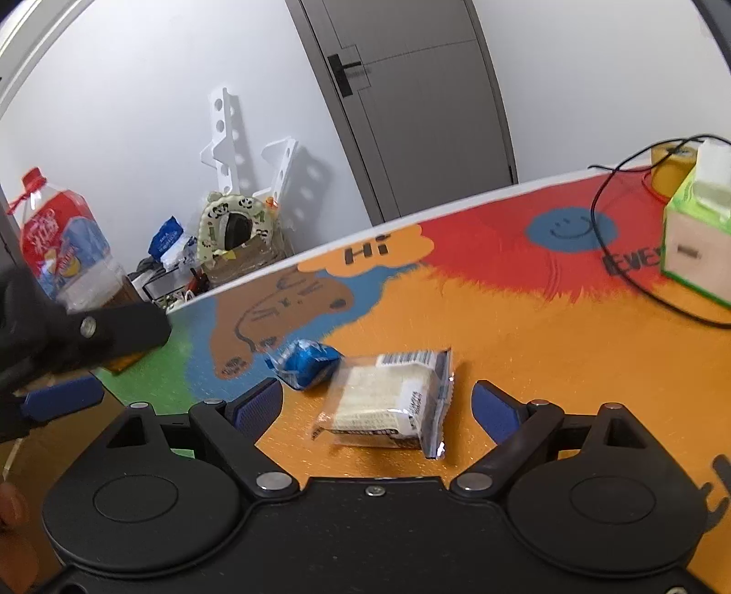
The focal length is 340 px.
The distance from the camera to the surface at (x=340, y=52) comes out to 130.5 cm.
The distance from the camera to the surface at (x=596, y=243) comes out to 25.1 cm.
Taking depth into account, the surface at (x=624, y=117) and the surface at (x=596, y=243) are 81.3 cm apart.
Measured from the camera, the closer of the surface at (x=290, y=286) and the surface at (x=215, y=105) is the surface at (x=290, y=286).
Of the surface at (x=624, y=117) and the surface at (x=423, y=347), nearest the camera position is the surface at (x=423, y=347).
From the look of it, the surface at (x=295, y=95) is 141.1 cm from the camera.
